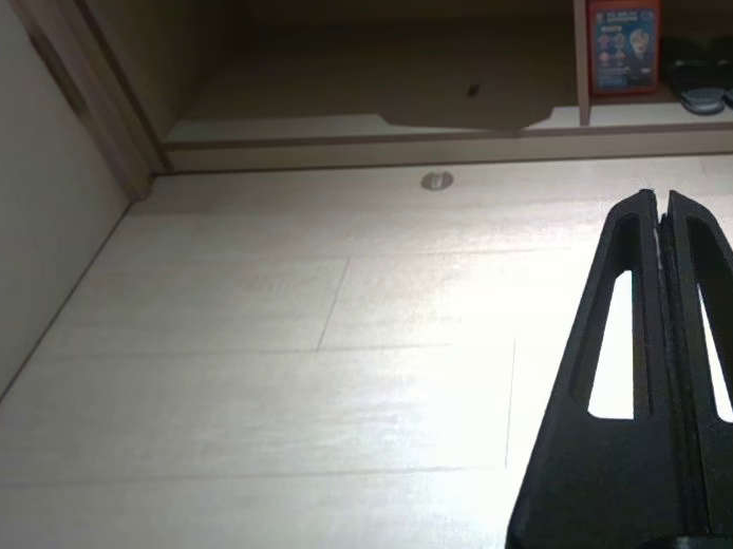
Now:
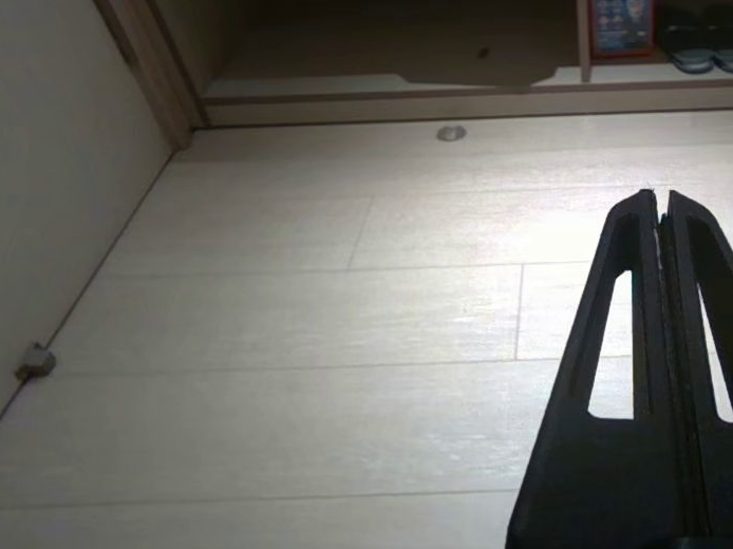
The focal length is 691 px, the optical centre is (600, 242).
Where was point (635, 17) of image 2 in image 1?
[638, 53]
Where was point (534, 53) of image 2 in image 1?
[529, 90]
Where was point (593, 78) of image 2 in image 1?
[592, 120]
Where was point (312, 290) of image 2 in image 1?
[276, 375]
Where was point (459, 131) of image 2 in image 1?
[446, 178]
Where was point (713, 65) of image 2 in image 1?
[724, 106]
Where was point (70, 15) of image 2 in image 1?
[1, 62]
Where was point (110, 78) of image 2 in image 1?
[52, 129]
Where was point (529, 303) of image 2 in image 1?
[522, 392]
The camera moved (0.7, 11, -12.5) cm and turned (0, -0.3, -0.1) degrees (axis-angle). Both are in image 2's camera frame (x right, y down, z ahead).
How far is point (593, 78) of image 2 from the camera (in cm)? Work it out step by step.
In image 1: (592, 120)
Lens distortion: small
Without the rotation = (592, 120) rotated by (0, 0.3, 0.1) degrees = (596, 120)
Shift in y = 120 − 78 = 42 px
Pixels from centre = 120 − 242 = -122 px
Depth = (focal length × move down − pixels from centre × move ahead) ÷ shift = (691 × 11 − (-122) × (-12.5)) ÷ 42 = (7601 − 1525) ÷ 42 = 6076 ÷ 42 = 144.7 cm
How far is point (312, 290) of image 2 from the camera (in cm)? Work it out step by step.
In image 1: (276, 375)
Lens distortion: small
Without the rotation = (276, 375) rotated by (0, 0.3, 0.1) degrees = (280, 374)
Shift in y = 374 − 290 = 84 px
Pixels from centre = 374 − 242 = 132 px
Depth = (focal length × move down − pixels from centre × move ahead) ÷ shift = (691 × 11 − 132 × (-12.5)) ÷ 84 = (7601 − (-1650)) ÷ 84 = 9251 ÷ 84 = 110.1 cm
